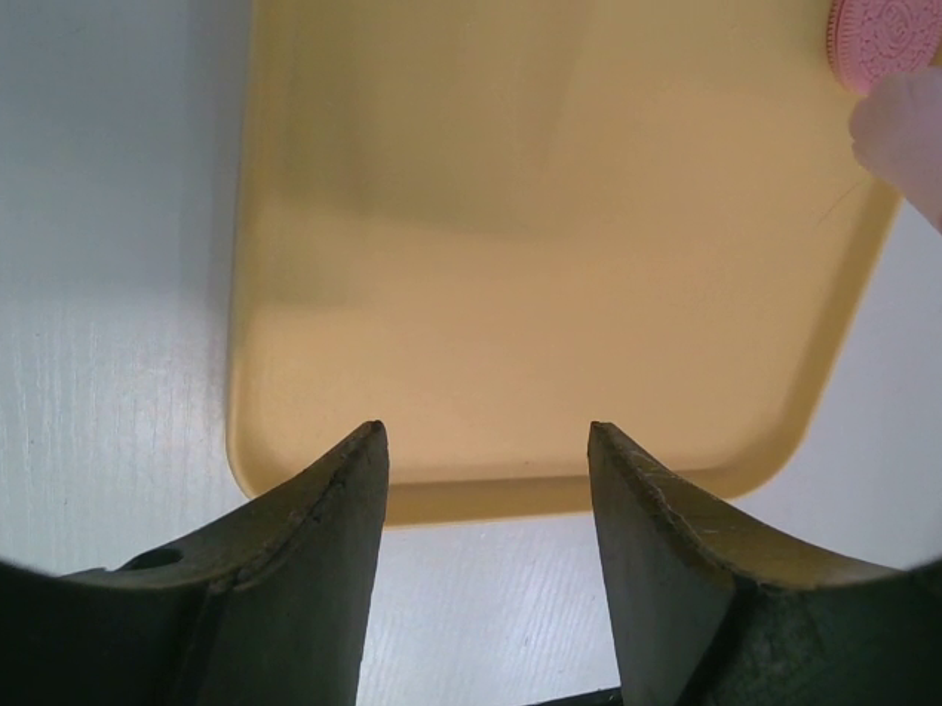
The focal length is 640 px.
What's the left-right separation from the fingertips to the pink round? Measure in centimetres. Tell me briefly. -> 13 centimetres right, more or less.
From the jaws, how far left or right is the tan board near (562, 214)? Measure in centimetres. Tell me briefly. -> 2 centimetres right or so.
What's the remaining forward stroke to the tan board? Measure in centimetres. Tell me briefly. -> 8 centimetres or so.
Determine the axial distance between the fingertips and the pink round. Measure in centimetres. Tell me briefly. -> 13 centimetres in the pointing direction.
